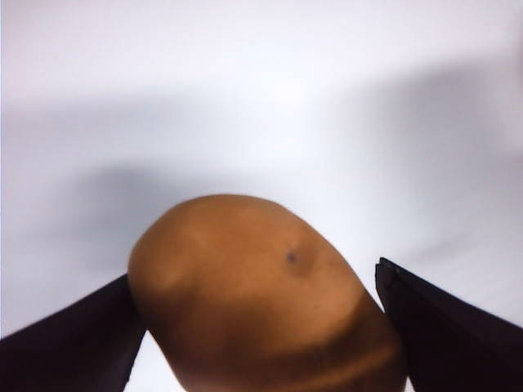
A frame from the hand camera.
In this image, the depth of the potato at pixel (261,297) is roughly 0.094 metres.
